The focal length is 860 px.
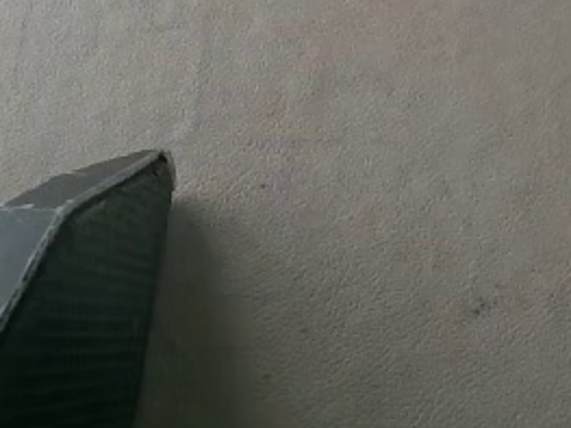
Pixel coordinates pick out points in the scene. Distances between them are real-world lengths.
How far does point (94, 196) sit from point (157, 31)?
0.04 metres

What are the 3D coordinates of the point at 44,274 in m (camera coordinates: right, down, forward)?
(-0.019, 0.005, 0.073)

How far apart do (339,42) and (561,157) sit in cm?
3.5

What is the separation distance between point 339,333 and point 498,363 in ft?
0.06

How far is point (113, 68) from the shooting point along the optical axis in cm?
11.9

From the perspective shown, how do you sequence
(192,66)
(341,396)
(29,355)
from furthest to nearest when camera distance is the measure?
(192,66) → (341,396) → (29,355)

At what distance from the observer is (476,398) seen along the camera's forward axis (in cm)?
9.3

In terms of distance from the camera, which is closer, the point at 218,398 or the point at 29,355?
the point at 29,355

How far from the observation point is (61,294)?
7.5 centimetres

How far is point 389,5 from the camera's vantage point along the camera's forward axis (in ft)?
0.41

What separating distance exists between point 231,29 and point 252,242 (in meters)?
0.04

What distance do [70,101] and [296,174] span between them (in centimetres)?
3.2

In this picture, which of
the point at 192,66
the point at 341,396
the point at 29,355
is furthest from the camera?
the point at 192,66

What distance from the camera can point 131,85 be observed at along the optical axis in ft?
0.38

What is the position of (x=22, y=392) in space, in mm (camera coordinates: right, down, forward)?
(-19, 13, 69)

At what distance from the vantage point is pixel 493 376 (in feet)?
0.31

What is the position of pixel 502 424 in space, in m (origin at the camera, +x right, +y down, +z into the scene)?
(0.023, 0.022, 0.091)

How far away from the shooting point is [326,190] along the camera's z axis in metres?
0.11

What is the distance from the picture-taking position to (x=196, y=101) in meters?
0.12

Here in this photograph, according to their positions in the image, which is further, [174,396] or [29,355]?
[174,396]

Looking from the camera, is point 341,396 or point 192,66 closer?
point 341,396

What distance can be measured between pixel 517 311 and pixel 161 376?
4.0 centimetres

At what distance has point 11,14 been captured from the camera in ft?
0.41
